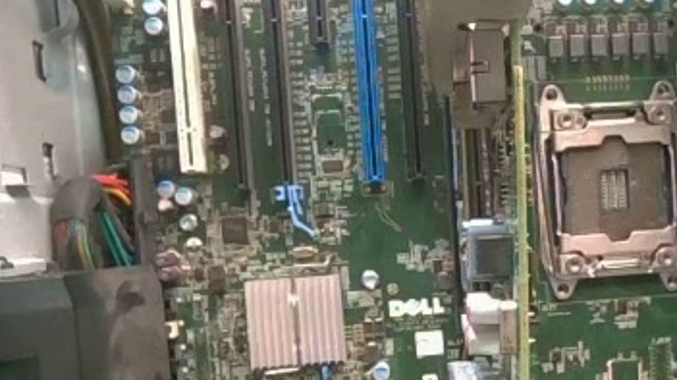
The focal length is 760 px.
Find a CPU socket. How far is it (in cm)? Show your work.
Pixel: (608, 161)
Edges: (607, 103), (618, 274)
Apparent size = √((618 − 607)² + (274 − 103)²) = 171 px
Actual size ≈ 8.3 cm
Distance = focal length × actual size / apparent size = 760 × 8.3 / 171 = 36.9 cm
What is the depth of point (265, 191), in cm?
35.6
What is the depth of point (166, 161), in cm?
34.7
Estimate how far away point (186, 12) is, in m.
0.338
